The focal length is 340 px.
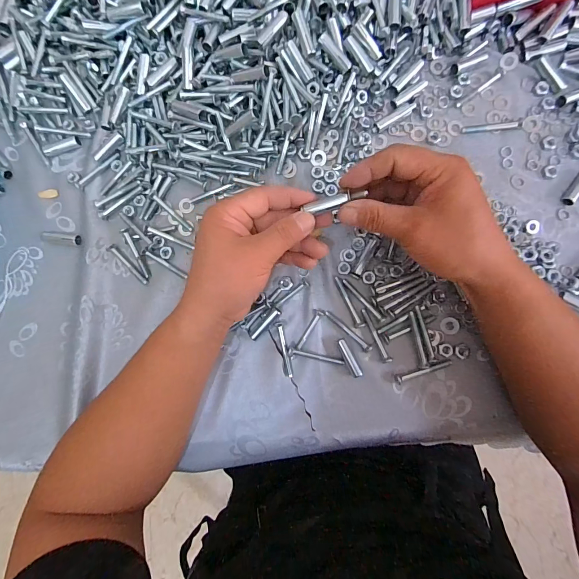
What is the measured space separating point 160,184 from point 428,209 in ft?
0.885

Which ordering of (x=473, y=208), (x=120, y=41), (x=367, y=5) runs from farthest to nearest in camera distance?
(x=120, y=41) → (x=367, y=5) → (x=473, y=208)

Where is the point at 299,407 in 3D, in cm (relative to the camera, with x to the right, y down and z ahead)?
(1.0, 11.6, 33.4)

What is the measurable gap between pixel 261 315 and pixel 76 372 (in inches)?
7.83

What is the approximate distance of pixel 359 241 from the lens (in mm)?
341

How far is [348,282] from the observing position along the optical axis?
1.114ft

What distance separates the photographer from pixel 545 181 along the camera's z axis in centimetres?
33.6

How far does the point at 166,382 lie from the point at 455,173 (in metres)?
0.267

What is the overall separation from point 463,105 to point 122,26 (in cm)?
36.5

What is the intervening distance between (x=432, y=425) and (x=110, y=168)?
427 millimetres

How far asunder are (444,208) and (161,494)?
1.201 m

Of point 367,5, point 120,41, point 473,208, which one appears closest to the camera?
point 473,208

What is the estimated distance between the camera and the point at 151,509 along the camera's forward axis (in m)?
1.044

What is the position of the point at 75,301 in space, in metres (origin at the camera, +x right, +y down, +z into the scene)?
(-0.226, 0.013, 0.358)

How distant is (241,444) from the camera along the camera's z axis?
0.339m

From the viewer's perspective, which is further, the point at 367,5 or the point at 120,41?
the point at 120,41

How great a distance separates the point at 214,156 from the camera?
34.2 centimetres

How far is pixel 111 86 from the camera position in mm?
367

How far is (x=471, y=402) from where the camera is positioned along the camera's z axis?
12.79 inches

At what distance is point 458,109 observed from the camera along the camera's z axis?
13.71 inches

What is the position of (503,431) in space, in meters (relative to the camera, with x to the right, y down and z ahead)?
(0.204, 0.136, 0.323)

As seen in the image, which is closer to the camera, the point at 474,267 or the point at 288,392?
the point at 474,267
